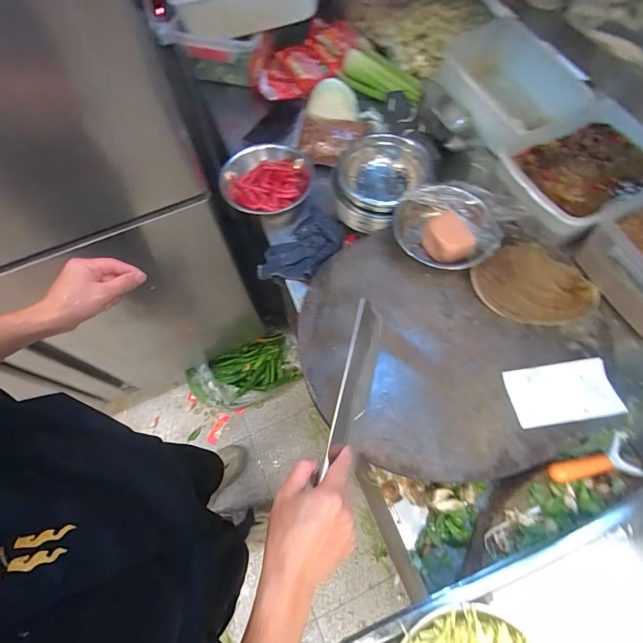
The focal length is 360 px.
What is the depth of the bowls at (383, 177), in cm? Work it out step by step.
Edges: (332, 176), (432, 176)
Actual span ≈ 18.8 cm
Span in pixels = 432 - 332 = 100 px
Depth = focal length * actual span / span in pixels = 360 * 18.8 / 100 = 67.7 cm
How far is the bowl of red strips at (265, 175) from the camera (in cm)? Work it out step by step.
Edges: (219, 178), (311, 178)
Actual span ≈ 19.4 cm
Span in pixels = 311 - 219 = 92 px
Depth = focal length * actual span / span in pixels = 360 * 19.4 / 92 = 75.9 cm
